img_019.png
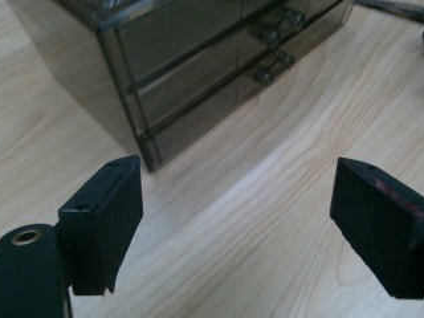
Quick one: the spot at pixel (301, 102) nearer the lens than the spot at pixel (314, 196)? No.
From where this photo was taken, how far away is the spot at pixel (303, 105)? Around 0.27 meters.
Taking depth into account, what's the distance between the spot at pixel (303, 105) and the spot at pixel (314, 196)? Around 0.09 meters.
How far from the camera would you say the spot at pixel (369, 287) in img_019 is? Around 0.21 meters.
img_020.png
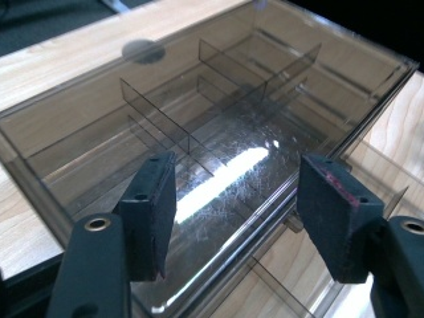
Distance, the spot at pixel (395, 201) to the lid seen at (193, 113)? Around 0.20 meters.
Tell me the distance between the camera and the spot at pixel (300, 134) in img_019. Around 0.25 meters.
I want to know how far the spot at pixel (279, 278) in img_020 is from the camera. Around 0.21 meters.
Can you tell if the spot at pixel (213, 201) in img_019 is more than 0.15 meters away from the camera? Yes.
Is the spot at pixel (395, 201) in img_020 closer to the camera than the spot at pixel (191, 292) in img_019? No.
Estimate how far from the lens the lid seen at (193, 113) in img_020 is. Around 0.27 meters.
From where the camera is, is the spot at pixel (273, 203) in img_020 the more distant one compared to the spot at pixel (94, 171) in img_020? No.
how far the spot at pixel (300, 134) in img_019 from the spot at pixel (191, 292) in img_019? Around 0.16 meters.
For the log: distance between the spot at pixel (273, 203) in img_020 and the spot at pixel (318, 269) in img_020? Around 0.12 meters.
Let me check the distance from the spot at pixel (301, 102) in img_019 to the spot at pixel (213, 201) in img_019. Around 0.13 meters.
